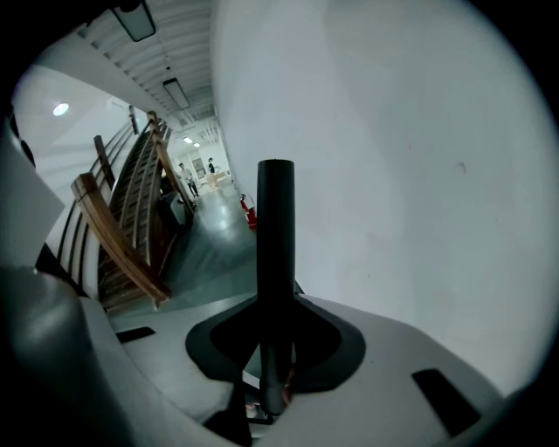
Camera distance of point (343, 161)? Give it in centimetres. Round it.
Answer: The depth is 20 cm.
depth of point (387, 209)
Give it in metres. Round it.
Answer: The camera is 0.16 m from point (387, 209).
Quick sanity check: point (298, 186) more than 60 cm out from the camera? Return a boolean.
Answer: False
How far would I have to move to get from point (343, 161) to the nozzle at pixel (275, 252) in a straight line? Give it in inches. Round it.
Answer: ~8 in
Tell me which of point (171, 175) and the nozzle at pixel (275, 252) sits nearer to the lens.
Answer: Closer: the nozzle at pixel (275, 252)
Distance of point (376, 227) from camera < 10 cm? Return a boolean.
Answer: False
